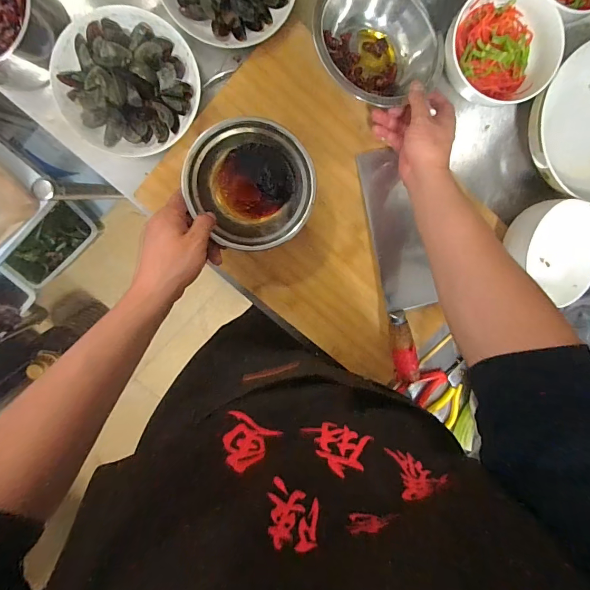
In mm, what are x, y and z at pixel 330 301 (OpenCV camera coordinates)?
(54, 6, 562)

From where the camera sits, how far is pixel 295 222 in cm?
45.9

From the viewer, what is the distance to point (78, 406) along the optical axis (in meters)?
0.35

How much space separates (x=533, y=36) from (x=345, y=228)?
1.206ft

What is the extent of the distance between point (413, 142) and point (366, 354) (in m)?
0.31

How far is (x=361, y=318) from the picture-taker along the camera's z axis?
0.57 metres

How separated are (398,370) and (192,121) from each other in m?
0.44

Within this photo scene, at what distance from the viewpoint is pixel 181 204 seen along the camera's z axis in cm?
42.2

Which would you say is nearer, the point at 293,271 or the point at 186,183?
the point at 186,183

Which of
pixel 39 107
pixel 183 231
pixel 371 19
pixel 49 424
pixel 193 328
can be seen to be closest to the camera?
pixel 49 424

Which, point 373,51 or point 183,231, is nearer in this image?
point 183,231

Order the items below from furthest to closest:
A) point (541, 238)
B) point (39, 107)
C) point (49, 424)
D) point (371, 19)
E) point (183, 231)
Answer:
1. point (541, 238)
2. point (39, 107)
3. point (371, 19)
4. point (183, 231)
5. point (49, 424)

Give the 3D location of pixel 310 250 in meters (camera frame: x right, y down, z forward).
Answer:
(0.023, -0.065, 0.537)

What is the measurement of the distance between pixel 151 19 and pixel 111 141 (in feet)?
0.53

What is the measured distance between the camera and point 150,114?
0.47m

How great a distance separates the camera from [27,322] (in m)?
1.31

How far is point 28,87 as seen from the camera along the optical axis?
0.49 metres

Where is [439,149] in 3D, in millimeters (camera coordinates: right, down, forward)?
(160, -161, 396)

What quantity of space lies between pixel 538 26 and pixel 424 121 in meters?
0.24

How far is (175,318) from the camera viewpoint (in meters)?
1.37

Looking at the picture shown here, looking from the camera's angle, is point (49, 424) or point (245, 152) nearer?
point (49, 424)

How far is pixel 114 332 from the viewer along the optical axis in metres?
0.37

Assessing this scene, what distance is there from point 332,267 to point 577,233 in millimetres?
349
